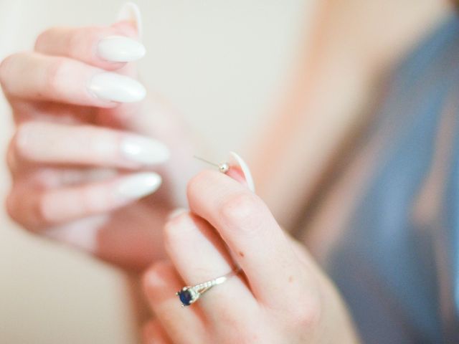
What is the depth value of the silver ring band in cm? Just the number. 18.9
What is the depth value of the stud earring in cm? Just the number. 20.0
What is the depth value of the surface at (243, 223) in cm? Just the number. 17.7
What is the depth value of the surface at (59, 62) in cm? Just the number. 19.0
What is the depth value of the surface at (431, 270) in cm? Just the number. 26.8
What is the depth value of the surface at (99, 236) in cm? Just the number. 22.9
In the actual world, the stud earring seen at (219, 166) is how far from the silver ring band seen at (201, 288) in cm? Just the number. 3.6
